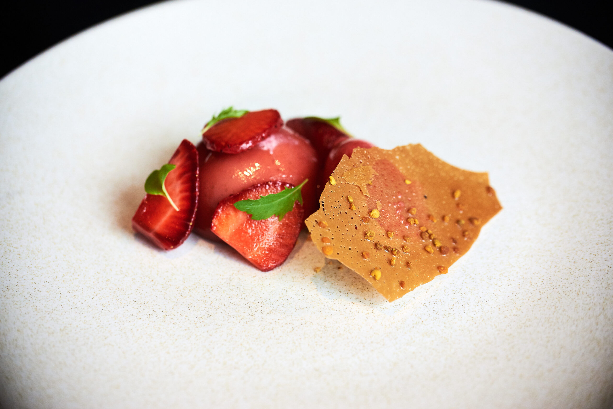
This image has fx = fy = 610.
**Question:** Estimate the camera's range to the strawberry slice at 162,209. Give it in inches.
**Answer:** 7.6 in.

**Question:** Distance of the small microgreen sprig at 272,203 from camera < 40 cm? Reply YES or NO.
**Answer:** YES.

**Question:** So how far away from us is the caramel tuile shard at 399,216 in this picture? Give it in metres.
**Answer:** 0.190 m.

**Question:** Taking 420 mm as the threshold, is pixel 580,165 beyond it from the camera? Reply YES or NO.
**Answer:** NO.

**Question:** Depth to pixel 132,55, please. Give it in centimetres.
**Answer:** 25.2 cm.

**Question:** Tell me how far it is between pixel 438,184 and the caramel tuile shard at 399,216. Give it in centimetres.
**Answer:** 2.2 cm.

